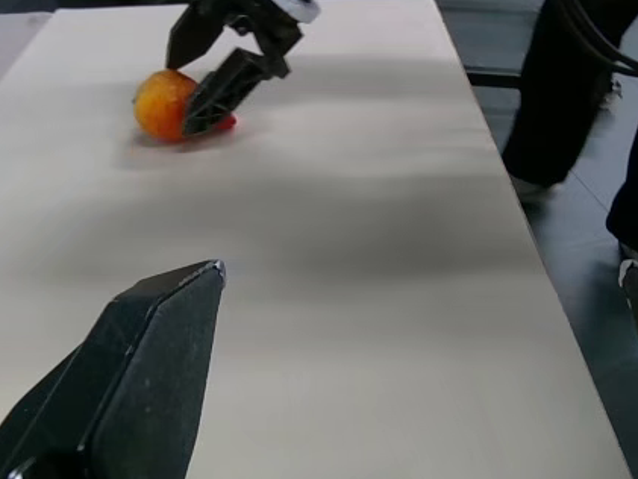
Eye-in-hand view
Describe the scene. A black robotic gripper is at a round orange object near the far end of a white table. Another dark gripper finger is in the lower left foreground. To the right, someone's dark-trousered legs are visible beside the table on a grey floor.
what is distance of the fruit seen at (162,106) to the camera
[millimeters] In camera coordinates, the fruit seen at (162,106) has a depth of 420 mm.
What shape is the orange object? The orange object is roughly round.
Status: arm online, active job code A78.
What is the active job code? The active job code is A78.
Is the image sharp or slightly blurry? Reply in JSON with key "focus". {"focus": "slightly blurry"}
